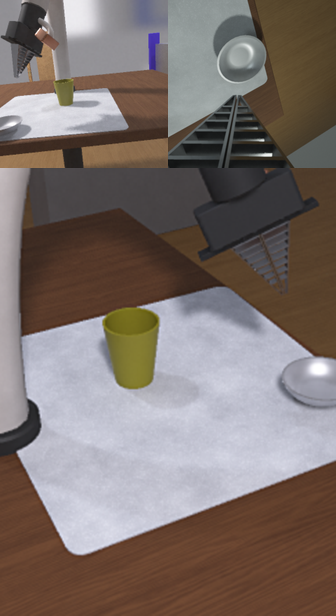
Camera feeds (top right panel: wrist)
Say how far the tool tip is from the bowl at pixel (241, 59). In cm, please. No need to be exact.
13 centimeters
